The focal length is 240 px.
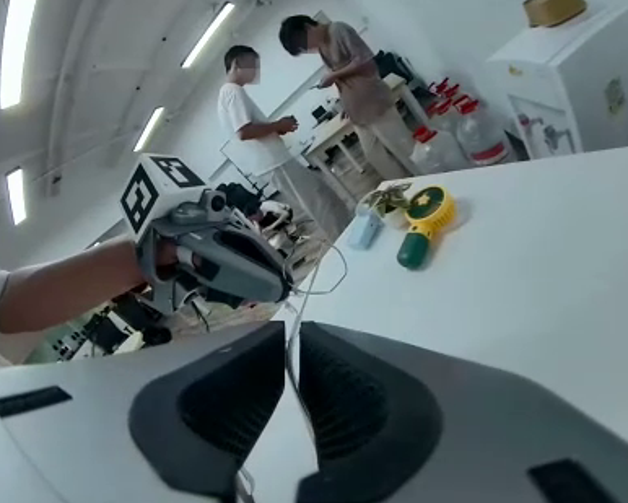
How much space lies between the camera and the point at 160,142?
17.178 ft

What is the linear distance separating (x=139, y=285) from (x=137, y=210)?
3.69 inches

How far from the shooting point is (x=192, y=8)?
2502 mm

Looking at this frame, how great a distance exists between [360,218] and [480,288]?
0.948ft

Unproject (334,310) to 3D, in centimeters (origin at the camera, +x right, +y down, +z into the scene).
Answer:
(3.6, 10.5, 44.4)

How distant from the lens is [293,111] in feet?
14.897

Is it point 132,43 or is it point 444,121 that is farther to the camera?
point 132,43

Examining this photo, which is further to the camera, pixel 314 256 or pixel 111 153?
pixel 111 153

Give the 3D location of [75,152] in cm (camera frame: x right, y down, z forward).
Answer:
(-459.2, -168.8, 322.5)

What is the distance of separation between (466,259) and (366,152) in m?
1.724

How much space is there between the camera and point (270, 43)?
12.282 feet

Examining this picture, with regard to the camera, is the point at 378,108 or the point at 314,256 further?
the point at 314,256

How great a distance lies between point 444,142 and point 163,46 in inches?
185.15

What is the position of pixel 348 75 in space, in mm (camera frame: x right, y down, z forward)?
(252, -1140, 1348)

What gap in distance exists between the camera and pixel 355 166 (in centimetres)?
313.3

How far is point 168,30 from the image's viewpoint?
101.44 inches

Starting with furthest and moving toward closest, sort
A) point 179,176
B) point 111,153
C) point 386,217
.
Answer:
1. point 111,153
2. point 386,217
3. point 179,176

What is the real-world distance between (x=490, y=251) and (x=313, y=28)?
5.640ft

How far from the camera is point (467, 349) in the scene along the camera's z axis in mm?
237

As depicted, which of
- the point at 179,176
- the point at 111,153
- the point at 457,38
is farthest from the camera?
the point at 111,153

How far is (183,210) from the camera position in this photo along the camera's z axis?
213mm

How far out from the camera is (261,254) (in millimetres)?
238

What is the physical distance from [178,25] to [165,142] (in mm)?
3189
